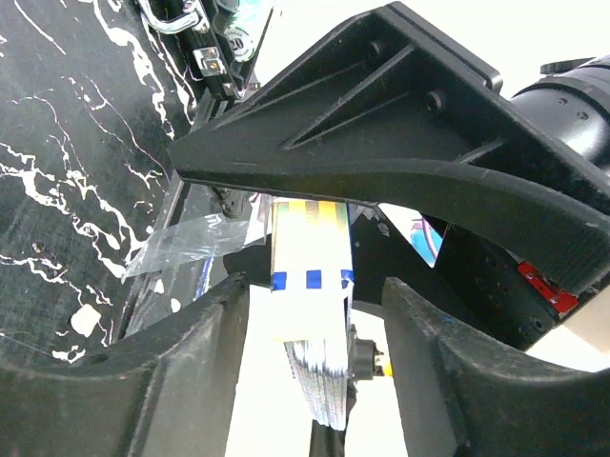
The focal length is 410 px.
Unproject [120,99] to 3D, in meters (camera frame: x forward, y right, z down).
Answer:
(0.304, -0.134, -0.094)

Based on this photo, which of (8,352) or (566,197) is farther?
(8,352)

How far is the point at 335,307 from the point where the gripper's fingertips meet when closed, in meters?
0.042

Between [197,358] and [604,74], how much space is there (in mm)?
165

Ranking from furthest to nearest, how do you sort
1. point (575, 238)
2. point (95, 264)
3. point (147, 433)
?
point (95, 264) → point (575, 238) → point (147, 433)

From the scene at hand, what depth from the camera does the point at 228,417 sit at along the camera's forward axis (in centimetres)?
11.8

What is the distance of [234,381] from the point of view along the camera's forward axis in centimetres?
12.7

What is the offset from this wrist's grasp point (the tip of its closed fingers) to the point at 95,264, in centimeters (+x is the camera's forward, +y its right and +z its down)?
(12.7, -14.1, 0.5)

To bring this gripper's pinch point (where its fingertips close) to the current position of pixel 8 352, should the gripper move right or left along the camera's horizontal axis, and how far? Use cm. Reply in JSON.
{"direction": "left", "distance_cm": 15.6}

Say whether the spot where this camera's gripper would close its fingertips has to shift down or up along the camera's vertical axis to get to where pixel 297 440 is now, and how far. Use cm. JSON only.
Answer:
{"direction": "down", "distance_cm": 34.9}

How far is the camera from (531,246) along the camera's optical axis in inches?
3.74

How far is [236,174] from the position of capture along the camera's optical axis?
12.0 centimetres

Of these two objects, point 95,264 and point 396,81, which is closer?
point 396,81

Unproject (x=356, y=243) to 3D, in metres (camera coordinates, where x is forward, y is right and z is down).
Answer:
(0.186, 0.024, 0.007)

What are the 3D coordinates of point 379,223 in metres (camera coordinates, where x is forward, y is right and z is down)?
(0.192, 0.035, -0.002)

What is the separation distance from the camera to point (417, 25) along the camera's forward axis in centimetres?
11.9

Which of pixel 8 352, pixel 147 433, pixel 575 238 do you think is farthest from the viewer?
pixel 8 352

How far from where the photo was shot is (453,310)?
0.167 metres

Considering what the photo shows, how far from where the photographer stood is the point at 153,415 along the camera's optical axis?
6.6cm

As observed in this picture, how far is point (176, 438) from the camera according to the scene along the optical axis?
0.077 meters

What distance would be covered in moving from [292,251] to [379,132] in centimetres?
4.3

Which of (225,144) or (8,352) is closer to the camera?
(225,144)

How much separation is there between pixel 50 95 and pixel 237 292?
0.199 metres

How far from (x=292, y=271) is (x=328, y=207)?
0.95 inches

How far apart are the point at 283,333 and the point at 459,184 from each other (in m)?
0.057

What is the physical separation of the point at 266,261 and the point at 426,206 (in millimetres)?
94

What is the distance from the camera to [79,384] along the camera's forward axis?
4.6 cm
